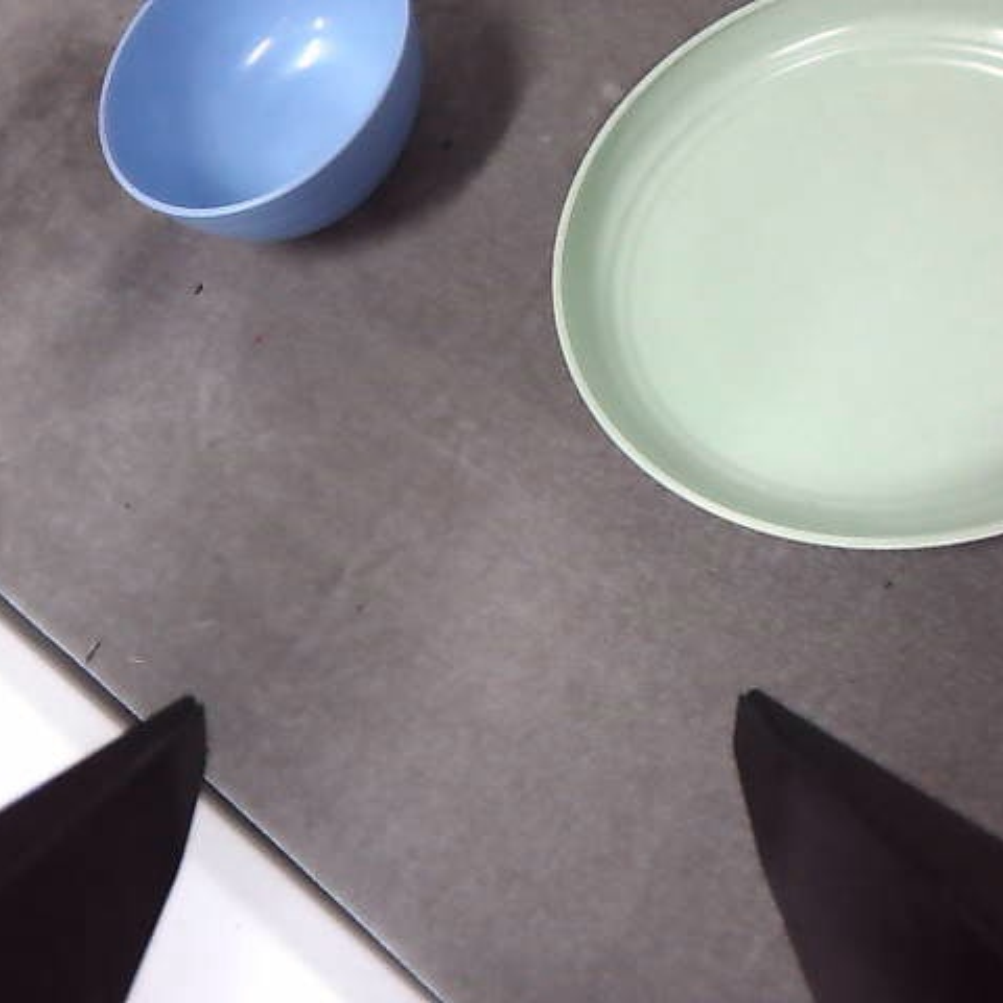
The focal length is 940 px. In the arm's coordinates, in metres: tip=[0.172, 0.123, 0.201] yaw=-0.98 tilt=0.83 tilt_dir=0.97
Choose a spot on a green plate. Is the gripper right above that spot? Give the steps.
Green plate: pixel (841, 239)
Spot straight below the gripper: (698, 815)
Gap right in the picture ≈ 0.063 m
Gap up in the picture ≈ 0.180 m
Picture right, in the arm's axes = (cos(yaw), sin(yaw)) = (cos(-0.98), sin(-0.98)) = (0.557, -0.830)
Picture up, in the arm's axes = (-sin(yaw), cos(yaw)) = (0.830, 0.557)
Move = gap right · picture right + gap up · picture up = 0.063 · (0.557, -0.830) + 0.180 · (0.830, 0.557) = (0.184, 0.048) m
Target = tip + move = (0.172, 0.123) + (0.184, 0.048) = (0.356, 0.171) m
Length of the move = √(0.184² + 0.048²) = 0.190 m
Lined up (within 0.02 m)? 0.190 ≥ 0.02, so no
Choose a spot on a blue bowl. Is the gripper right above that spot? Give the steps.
Blue bowl: pixel (255, 115)
Spot straight below the gripper: (698, 815)
Gap right in the picture ≈ -0.164 m
Gap up in the picture ≈ 0.294 m
Picture right, in the arm's axes = (cos(yaw), sin(yaw)) = (cos(-0.98), sin(-0.98)) = (0.557, -0.830)
Picture up, in the arm's axes = (-sin(yaw), cos(yaw)) = (0.830, 0.557)
Move = gap right · picture right + gap up · picture up = -0.164 · (0.557, -0.830) + 0.294 · (0.830, 0.557) = (0.153, 0.300) m
Target = tip + move = (0.172, 0.123) + (0.153, 0.300) = (0.325, 0.423) m
Length of the move = √(0.153² + 0.300²) = 0.337 m
Lined up (within 0.02 m)? 0.337 ≥ 0.02, so no
